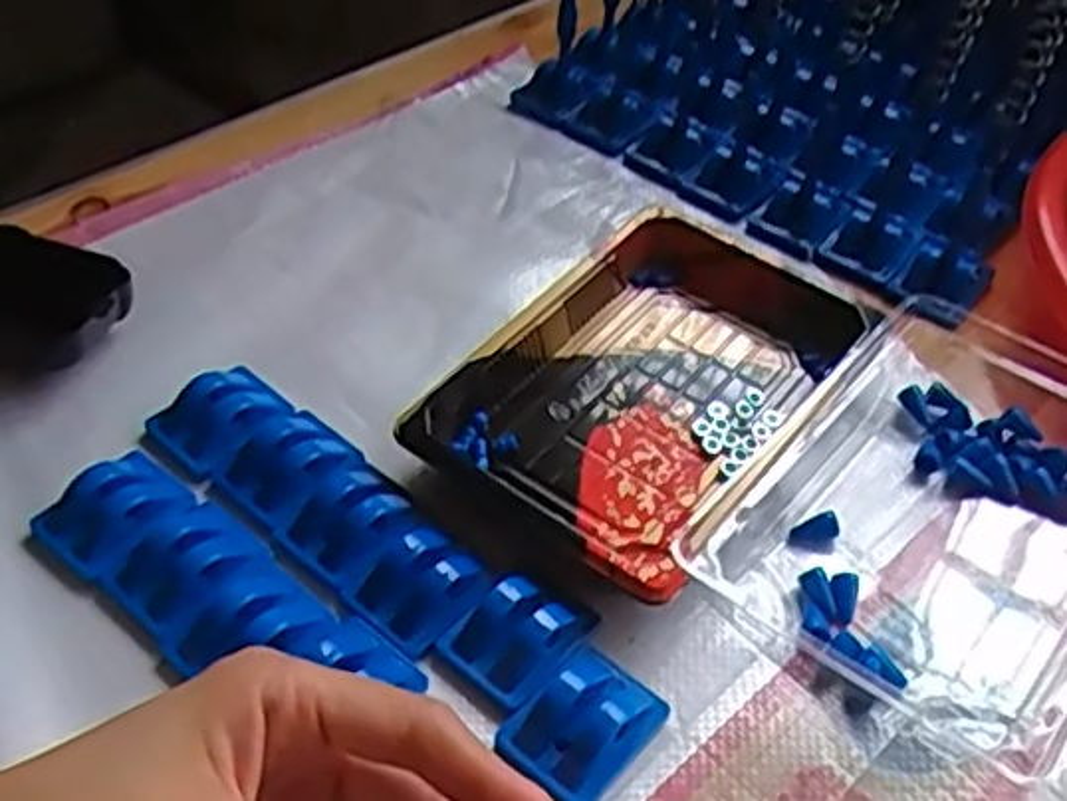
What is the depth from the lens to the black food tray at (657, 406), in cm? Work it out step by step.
Opposite edges: (800, 276), (590, 567)
Actual size parallel to the image plane ≈ 13.1 cm
Apparent size = √((800 − 590)² + (567 − 276)²) = 359 px
Focal length ≈ 1110 px
Distance = focal length × actual size ÷ apparent size = 1110 × 13.1 ÷ 359 = 40.5 cm
